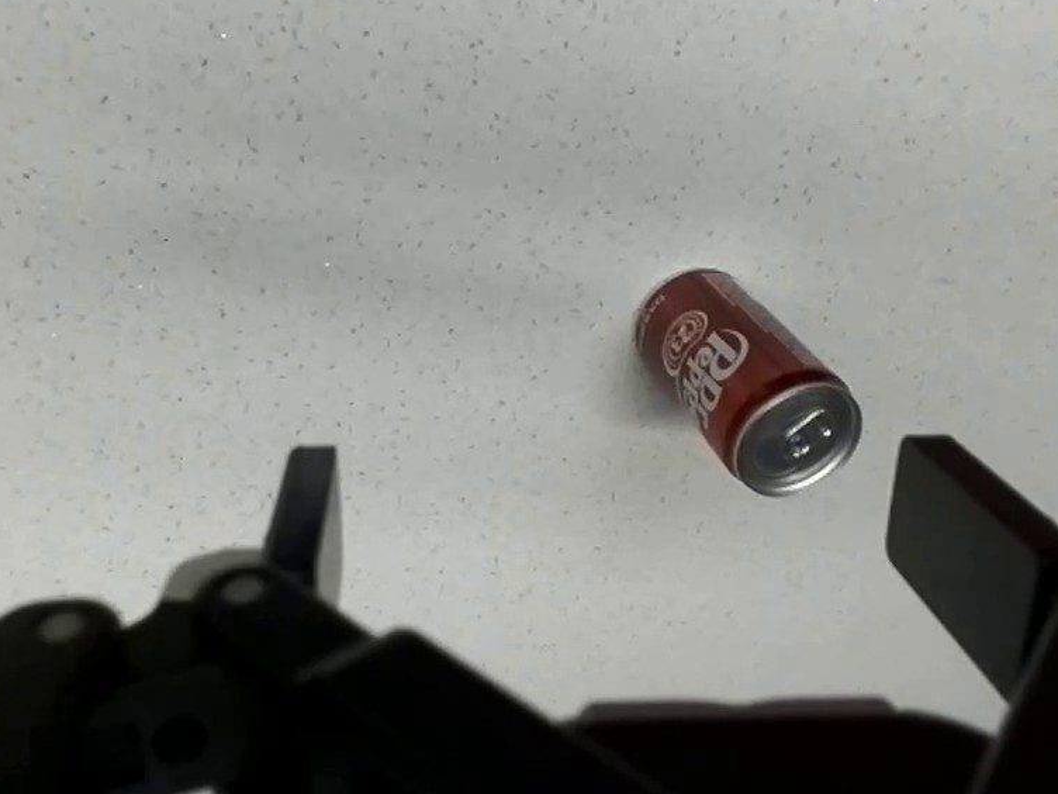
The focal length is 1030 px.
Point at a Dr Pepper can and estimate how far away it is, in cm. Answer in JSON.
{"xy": [773, 407], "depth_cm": 39.6}
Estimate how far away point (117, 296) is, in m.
0.429
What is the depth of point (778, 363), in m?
0.405
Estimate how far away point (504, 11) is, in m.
0.402
